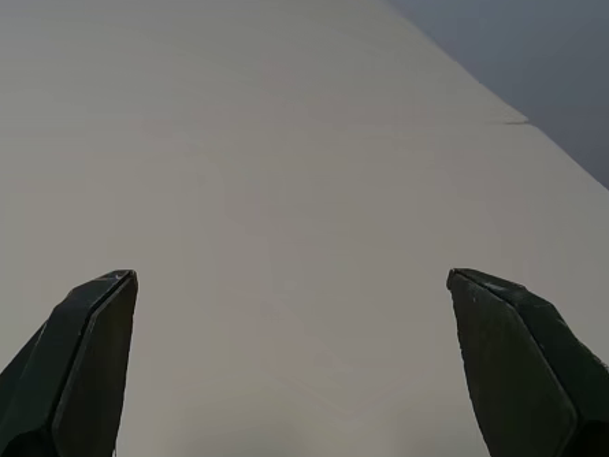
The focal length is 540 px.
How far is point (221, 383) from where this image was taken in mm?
206

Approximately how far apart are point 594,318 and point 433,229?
0.09m

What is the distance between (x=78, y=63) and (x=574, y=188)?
0.42 m

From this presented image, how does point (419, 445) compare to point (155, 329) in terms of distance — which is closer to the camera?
point (419, 445)

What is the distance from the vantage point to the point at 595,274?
286 millimetres

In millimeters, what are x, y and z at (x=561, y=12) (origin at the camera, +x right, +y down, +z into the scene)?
(428, -361, 964)

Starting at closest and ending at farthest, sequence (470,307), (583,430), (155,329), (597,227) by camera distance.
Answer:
(583,430), (470,307), (155,329), (597,227)

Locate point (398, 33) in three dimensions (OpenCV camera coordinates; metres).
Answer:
(0.104, -0.218, 0.626)

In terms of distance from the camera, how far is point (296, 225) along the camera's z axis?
0.30 m

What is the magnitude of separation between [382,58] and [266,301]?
14.93 inches

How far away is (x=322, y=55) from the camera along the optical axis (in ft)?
1.80

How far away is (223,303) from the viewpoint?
0.800ft

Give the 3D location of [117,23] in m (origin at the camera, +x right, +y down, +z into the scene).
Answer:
(-0.214, -0.233, 0.605)

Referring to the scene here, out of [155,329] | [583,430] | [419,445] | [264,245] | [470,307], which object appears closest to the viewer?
[583,430]

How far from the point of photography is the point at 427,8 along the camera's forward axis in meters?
0.92

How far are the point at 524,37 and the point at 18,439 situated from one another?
1062 millimetres

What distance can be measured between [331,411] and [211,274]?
3.69 inches

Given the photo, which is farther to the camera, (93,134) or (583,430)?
(93,134)

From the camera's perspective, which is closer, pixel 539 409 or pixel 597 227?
pixel 539 409

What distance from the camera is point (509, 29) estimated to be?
0.96 meters

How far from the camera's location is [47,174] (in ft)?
1.06

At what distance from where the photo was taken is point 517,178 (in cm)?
36.5

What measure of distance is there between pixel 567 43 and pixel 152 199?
932 mm
